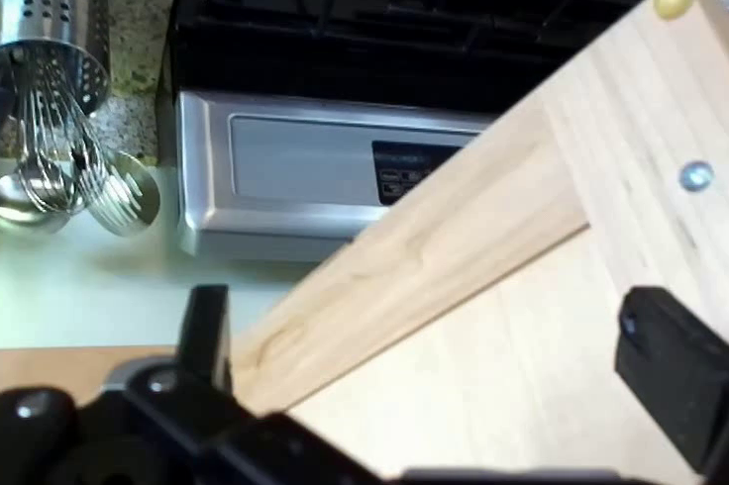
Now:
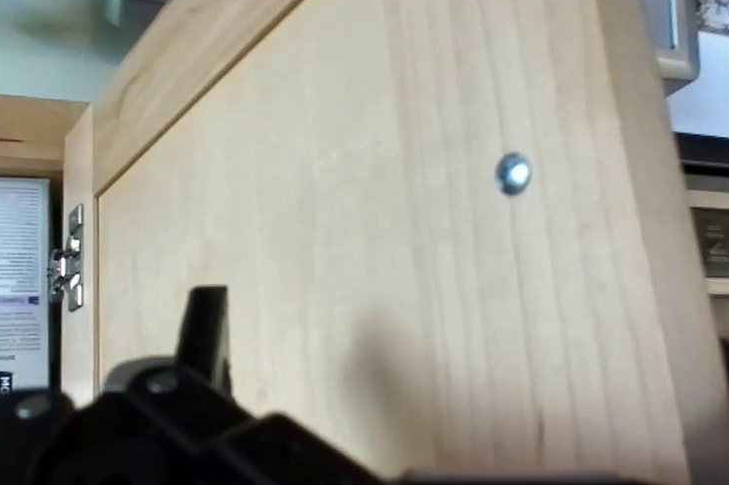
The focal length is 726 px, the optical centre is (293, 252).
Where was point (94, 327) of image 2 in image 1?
out of view
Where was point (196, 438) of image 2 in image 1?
on the gripper
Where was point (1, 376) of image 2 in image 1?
out of view
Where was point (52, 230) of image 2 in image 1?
hidden
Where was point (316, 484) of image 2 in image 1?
on the gripper
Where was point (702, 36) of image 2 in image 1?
out of view
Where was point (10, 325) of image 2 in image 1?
out of view
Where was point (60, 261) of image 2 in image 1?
out of view
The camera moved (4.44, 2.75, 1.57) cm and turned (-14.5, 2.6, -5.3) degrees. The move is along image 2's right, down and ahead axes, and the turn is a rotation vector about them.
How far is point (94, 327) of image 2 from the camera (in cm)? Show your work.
Same point in image 1: out of view, so can't triangulate
Depth: about 37.1 cm
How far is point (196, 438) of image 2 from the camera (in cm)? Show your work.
Same point in image 1: it moves with the camera, so can't triangulate
Depth: about 9.9 cm
